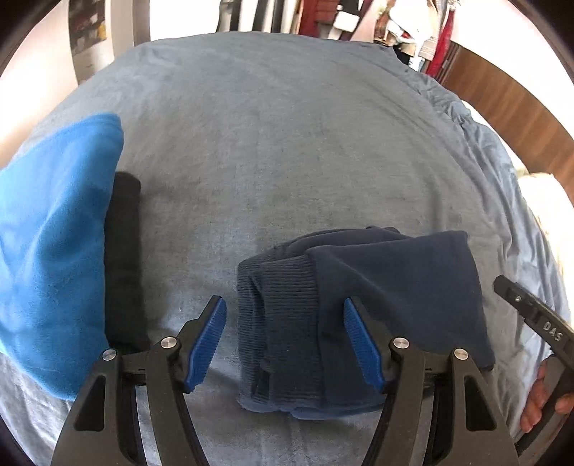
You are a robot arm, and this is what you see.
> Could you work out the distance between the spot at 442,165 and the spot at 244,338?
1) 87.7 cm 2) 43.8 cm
2)
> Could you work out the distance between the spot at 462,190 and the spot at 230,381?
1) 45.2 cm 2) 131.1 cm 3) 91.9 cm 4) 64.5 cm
1)
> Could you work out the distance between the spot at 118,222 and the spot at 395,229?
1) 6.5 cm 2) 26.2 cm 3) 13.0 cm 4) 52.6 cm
2)
